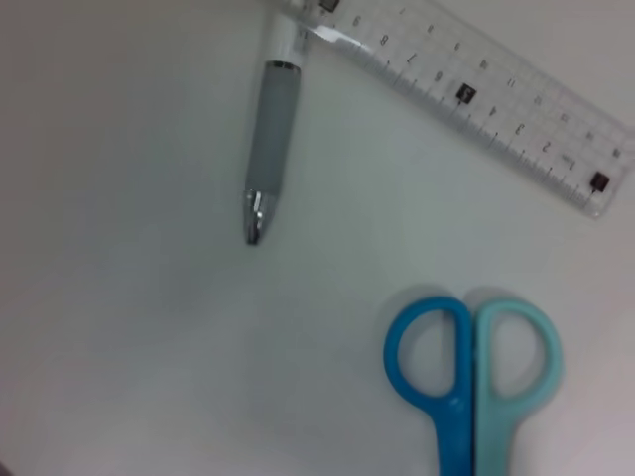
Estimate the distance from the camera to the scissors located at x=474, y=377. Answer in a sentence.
In this image, the depth of the scissors located at x=474, y=377 is roughly 184 mm.
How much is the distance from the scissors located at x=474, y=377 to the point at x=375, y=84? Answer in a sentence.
A string stretched from the scissors located at x=474, y=377 to the point at x=375, y=84 would measure 95 mm.
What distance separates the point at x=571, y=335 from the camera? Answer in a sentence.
The estimated depth of the point at x=571, y=335 from the camera is 185 mm.
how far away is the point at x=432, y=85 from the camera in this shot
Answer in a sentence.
The distance between the lens and the point at x=432, y=85 is 185 mm.
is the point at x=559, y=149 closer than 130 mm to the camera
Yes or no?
No.
